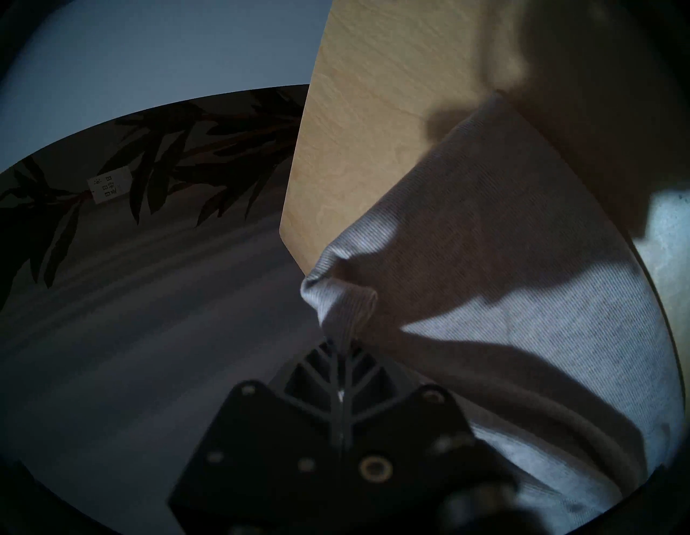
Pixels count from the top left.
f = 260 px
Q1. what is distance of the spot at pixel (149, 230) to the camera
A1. It's 886 mm away.

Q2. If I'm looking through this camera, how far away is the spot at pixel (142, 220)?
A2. About 892 mm from the camera.

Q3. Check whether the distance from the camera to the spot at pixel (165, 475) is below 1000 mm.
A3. yes

